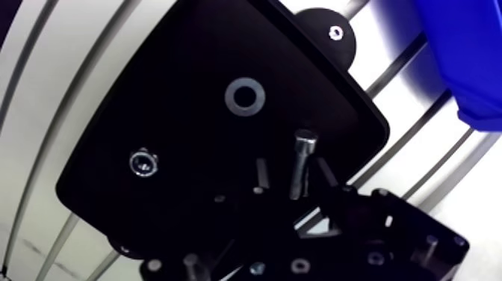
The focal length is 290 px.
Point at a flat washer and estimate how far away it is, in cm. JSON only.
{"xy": [231, 97], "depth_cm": 16.5}
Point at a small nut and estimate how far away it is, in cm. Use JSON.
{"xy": [142, 162], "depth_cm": 17.7}
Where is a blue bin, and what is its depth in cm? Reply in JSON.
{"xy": [470, 59], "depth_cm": 11.8}
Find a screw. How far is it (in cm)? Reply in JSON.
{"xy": [333, 34], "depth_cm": 14.7}
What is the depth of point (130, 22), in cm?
15.1
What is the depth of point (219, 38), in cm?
15.2
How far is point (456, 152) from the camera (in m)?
0.197
